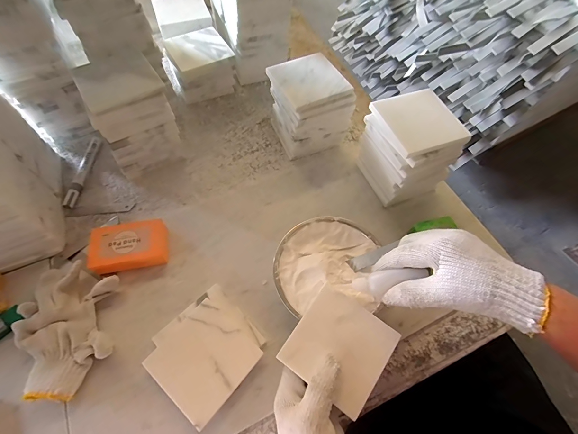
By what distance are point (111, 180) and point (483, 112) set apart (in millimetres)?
1385

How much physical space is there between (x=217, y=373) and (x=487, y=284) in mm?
296

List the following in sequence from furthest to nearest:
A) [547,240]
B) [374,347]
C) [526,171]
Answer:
1. [526,171]
2. [547,240]
3. [374,347]

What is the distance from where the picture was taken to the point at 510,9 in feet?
3.722

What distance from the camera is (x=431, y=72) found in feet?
4.544

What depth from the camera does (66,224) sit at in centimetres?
45.6

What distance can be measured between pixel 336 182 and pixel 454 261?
0.252m

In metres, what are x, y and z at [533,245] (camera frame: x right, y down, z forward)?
(1.169, 0.137, 1.410)

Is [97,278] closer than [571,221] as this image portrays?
Yes

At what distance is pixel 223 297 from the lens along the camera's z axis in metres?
0.386

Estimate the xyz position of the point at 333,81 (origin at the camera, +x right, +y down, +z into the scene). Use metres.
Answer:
(0.068, -0.209, 0.455)

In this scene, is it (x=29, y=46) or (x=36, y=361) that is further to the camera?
(x=29, y=46)

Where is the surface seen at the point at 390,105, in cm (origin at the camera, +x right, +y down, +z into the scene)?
(13.9, -15.2, 40.3)

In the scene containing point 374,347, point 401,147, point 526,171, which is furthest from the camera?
point 526,171

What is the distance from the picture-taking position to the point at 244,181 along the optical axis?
19.63 inches

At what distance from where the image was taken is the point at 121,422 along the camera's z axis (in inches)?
13.05

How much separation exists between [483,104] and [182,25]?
118.8 centimetres

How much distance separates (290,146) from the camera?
0.504 metres

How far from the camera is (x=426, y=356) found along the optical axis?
38.2cm

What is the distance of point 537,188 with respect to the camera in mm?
1627

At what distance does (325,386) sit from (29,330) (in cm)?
35.5

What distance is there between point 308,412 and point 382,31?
5.845 ft

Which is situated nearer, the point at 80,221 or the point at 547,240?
the point at 80,221
